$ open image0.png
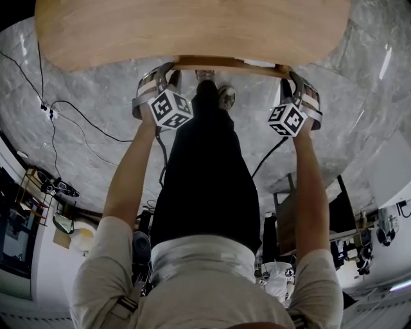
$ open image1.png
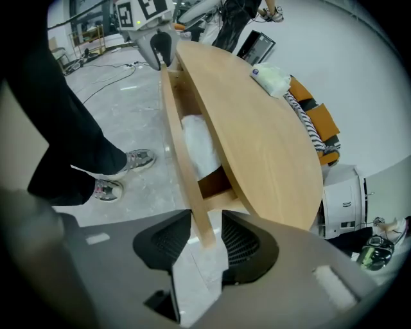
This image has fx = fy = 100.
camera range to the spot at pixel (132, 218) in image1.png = 37.4 centimeters
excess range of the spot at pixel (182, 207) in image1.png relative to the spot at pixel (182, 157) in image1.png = 34.2 centimeters
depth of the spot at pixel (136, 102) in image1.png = 58.7 centimeters
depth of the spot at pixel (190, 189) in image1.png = 11.8 centimeters
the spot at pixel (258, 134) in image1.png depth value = 14.4 centimeters
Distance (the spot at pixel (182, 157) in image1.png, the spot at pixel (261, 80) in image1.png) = 38.5 centimeters
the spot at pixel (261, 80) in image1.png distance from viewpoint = 25.5 centimeters
